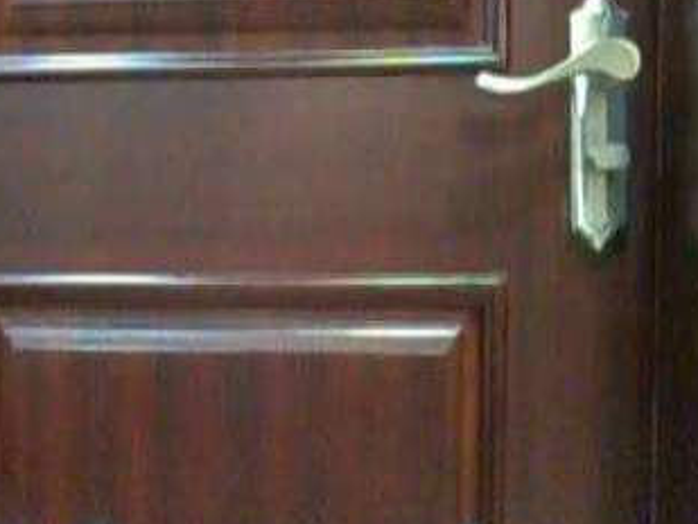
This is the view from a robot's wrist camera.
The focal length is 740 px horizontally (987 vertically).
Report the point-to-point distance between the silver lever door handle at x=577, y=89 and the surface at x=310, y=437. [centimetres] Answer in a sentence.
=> As the crow flies, the silver lever door handle at x=577, y=89 to the surface at x=310, y=437 is 28.5cm.
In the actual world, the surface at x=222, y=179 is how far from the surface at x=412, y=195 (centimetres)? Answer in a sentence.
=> The 3D distance between the surface at x=222, y=179 and the surface at x=412, y=195 comes to 14.8cm.
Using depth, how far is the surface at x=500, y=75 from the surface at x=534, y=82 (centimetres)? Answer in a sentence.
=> distance from the surface at x=500, y=75 to the surface at x=534, y=82 is roughly 5.6cm
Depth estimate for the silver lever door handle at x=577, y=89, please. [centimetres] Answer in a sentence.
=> Measured from the camera, the silver lever door handle at x=577, y=89 is 58.6cm away.
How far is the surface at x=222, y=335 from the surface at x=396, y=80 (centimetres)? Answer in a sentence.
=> The vector from the surface at x=222, y=335 to the surface at x=396, y=80 has a length of 20.2cm.
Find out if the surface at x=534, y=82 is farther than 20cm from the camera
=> yes
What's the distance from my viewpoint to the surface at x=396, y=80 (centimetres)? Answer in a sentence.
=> The estimated depth of the surface at x=396, y=80 from the camera is 58.1cm.
